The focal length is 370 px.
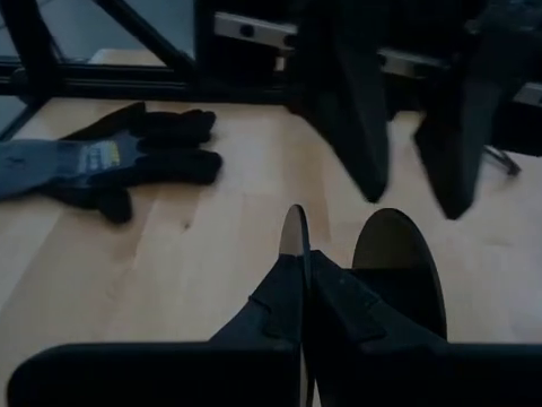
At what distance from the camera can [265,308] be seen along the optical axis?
0.071 m

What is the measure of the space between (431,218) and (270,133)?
214 millimetres

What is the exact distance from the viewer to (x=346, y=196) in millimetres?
380

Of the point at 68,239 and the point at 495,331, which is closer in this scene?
the point at 495,331

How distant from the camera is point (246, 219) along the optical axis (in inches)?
13.82

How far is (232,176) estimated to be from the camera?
0.397 metres

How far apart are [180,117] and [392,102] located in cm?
28.6

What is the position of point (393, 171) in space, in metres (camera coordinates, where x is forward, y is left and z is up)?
(0.412, -0.137, 0.036)

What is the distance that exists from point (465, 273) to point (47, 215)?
1.251ft

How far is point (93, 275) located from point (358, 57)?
265 mm

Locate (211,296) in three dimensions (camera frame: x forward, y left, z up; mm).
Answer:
(288, 46, -73)

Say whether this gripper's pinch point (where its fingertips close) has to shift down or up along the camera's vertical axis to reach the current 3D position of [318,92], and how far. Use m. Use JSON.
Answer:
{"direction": "up", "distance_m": 0.068}

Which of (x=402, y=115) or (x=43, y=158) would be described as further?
(x=402, y=115)

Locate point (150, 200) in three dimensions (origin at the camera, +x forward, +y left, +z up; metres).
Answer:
(0.366, 0.119, 0.003)

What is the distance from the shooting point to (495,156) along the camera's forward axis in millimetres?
435

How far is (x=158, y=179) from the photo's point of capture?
0.383m

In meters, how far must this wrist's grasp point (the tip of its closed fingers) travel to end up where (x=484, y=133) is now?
0.080

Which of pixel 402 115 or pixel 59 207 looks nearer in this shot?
pixel 59 207

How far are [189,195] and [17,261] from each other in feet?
0.515

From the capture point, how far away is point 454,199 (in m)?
0.124

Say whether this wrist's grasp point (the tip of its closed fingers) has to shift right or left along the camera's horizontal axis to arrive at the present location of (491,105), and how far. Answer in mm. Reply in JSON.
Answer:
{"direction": "right", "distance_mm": 71}

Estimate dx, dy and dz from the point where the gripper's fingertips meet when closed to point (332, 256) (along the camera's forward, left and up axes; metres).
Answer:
(0.212, -0.043, -0.027)

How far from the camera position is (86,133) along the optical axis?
0.415 metres

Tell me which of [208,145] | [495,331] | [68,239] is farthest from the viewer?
[208,145]

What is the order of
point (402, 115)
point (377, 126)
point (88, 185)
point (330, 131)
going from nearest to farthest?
point (377, 126) < point (330, 131) < point (88, 185) < point (402, 115)

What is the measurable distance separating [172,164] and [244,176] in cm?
7.6

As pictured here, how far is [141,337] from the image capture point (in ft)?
0.856
